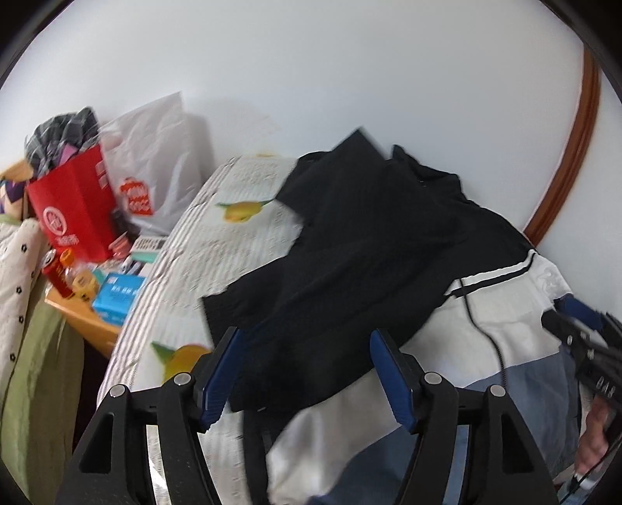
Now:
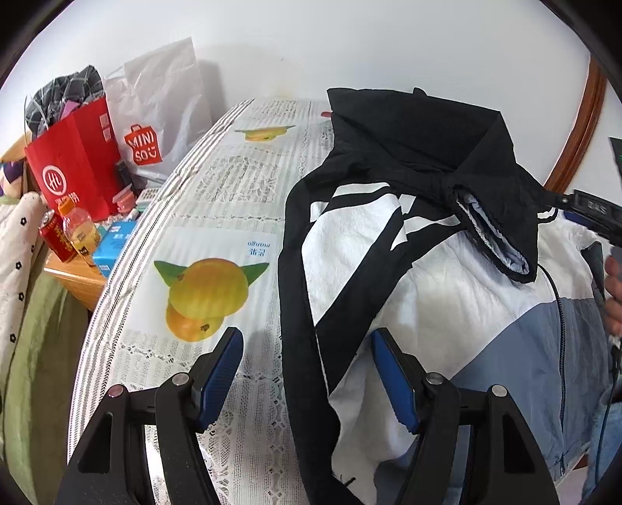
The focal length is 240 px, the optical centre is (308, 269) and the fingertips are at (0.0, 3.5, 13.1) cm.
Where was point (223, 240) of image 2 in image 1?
[204, 328]
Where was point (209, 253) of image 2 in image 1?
[193, 339]
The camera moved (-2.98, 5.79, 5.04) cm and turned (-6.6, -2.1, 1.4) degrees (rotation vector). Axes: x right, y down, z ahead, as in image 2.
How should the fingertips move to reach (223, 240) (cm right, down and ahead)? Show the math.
Same point in image 1: (204, 328)
Lens distortion: too large to triangulate
Estimated depth: about 17.3 cm
Right of the camera: about -6.4 cm
Down from the camera: about -2.2 cm
From the fingertips = (right, down, depth) - fingertips = (-6.4, -2.2, 17.3) - (0.0, 3.5, 13.1) = (-6.4, -5.7, 4.2) cm
Would the fingertips close on that exact spot? no
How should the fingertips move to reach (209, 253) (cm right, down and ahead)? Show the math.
Same point in image 1: (193, 339)
Lens distortion: too large to triangulate
Estimated depth: about 16.5 cm
Right of the camera: about -7.2 cm
Down from the camera: about -1.1 cm
From the fingertips = (right, down, depth) - fingertips = (-7.2, -1.1, 16.5) - (0.0, 3.5, 13.1) = (-7.2, -4.6, 3.4) cm
Would the fingertips close on that exact spot? no
